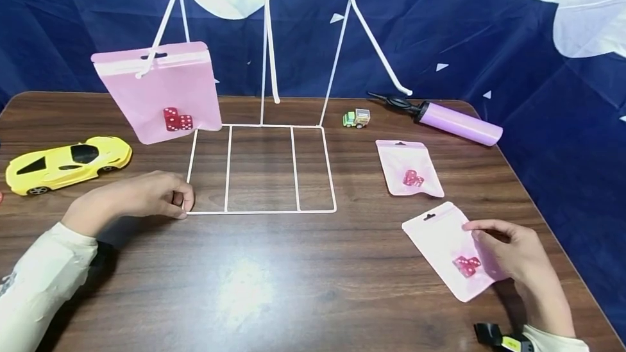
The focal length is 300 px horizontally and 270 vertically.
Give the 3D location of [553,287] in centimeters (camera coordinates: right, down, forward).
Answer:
(30.2, 15.3, 41.9)

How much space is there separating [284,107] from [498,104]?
1.555 ft

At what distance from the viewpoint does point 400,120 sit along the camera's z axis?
69.4cm

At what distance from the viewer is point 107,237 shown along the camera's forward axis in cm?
44.6

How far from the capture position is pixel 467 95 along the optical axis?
0.743m

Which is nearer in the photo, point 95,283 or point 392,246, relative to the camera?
point 95,283

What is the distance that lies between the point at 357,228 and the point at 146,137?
35.9 centimetres

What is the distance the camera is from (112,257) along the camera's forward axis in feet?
1.392

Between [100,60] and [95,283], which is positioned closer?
[100,60]

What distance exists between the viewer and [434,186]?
580mm

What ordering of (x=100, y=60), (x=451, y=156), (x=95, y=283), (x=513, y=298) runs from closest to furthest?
(x=100, y=60)
(x=95, y=283)
(x=513, y=298)
(x=451, y=156)

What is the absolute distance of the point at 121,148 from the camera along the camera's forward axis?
0.496 m

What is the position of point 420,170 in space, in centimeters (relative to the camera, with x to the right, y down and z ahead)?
(20.6, -1.3, 59.8)

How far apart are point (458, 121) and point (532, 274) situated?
1.129 feet

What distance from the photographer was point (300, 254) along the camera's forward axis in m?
0.484

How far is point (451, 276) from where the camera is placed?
1.637ft

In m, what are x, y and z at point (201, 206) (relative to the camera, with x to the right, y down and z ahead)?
(-0.184, 0.056, 0.492)

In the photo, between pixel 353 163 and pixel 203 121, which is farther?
pixel 353 163

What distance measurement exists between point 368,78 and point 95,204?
0.562 m

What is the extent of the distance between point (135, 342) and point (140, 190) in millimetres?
212

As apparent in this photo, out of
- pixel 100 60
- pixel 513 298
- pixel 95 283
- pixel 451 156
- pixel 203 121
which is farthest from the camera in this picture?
pixel 451 156

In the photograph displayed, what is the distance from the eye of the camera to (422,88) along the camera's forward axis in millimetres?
712

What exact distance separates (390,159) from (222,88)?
0.387 m
